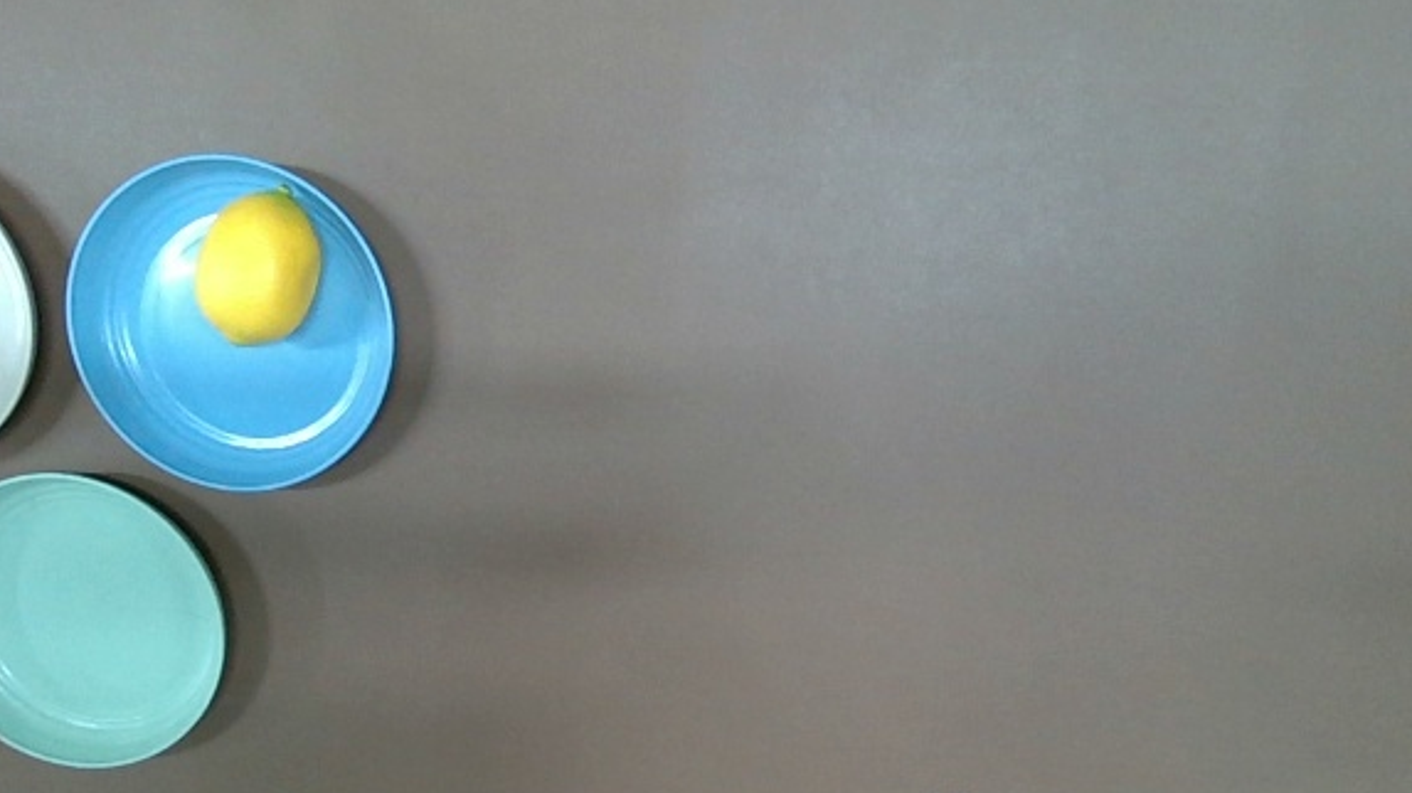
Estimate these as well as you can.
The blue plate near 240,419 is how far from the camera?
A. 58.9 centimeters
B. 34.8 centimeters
A

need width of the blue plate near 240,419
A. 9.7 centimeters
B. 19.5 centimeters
B

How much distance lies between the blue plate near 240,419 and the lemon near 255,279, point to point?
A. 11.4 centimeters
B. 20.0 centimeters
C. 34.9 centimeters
A

